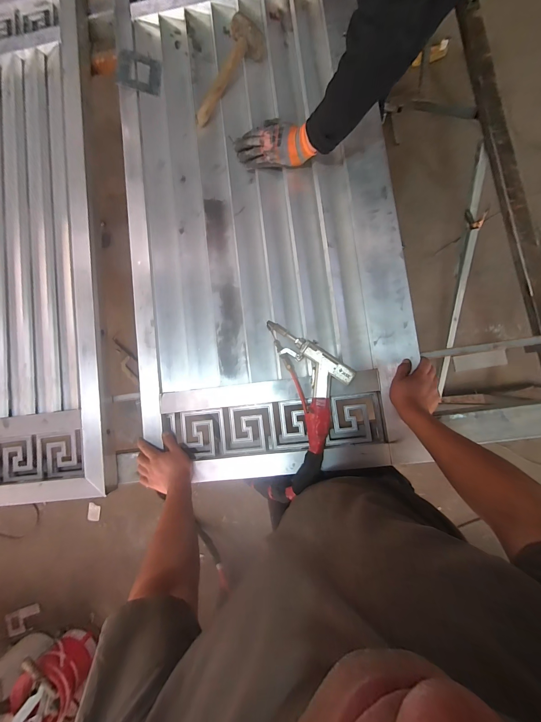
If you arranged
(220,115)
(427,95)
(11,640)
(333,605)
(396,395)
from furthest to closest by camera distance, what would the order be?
(11,640) > (427,95) > (220,115) > (396,395) > (333,605)

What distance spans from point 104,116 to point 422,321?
1625mm

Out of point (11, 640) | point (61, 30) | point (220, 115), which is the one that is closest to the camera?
point (220, 115)

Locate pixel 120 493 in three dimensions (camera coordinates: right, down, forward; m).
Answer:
(-0.942, 0.831, 1.674)

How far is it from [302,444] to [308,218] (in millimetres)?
574

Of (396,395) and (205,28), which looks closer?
(396,395)

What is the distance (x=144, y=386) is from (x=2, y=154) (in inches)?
35.38

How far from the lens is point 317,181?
2.251 feet

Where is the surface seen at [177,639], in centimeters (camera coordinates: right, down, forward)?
(-10.2, 30.5, 29.2)

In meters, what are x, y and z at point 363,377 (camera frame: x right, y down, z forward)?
(0.222, 0.041, 0.641)

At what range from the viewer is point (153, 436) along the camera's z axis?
2.170ft

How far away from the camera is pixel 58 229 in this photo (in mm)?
770

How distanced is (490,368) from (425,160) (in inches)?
52.08

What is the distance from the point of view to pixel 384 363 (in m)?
0.629

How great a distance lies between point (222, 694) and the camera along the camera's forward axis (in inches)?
8.15

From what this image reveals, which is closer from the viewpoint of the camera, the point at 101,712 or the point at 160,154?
the point at 101,712

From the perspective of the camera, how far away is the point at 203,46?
779 millimetres

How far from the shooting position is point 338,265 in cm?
66.4

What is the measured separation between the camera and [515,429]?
633 mm

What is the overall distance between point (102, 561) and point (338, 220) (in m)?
2.222

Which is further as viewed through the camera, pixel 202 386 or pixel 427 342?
pixel 427 342

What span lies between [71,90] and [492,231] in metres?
1.787

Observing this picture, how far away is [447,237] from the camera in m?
1.557
